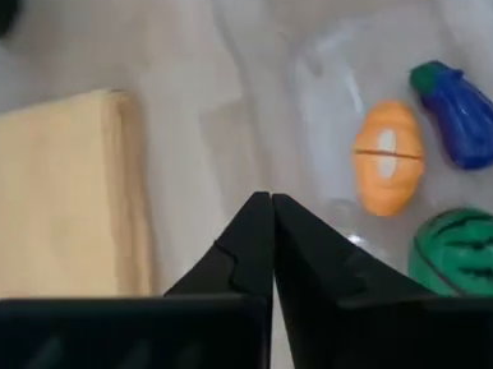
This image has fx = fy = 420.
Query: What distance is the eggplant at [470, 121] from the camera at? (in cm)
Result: 22.1 centimeters from the camera.
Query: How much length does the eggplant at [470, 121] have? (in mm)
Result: Roughly 67 millimeters.
